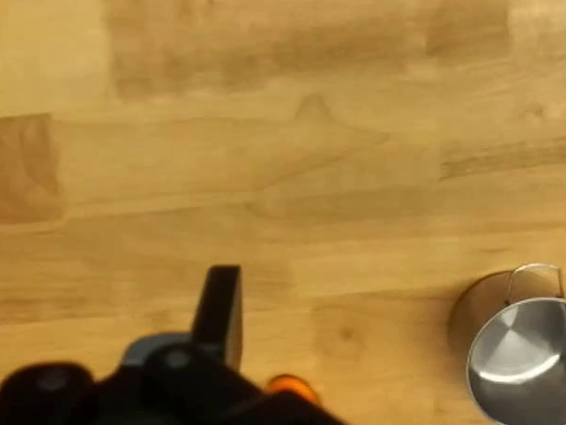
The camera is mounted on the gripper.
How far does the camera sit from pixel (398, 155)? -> It's 47.3 cm away.
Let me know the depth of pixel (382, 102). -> Close to 46.5 cm.
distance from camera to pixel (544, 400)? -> Somewhere near 47.3 cm.
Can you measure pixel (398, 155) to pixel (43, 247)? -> Looks like 26.2 cm.
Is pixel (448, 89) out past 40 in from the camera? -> no
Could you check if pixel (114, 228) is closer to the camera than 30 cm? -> no
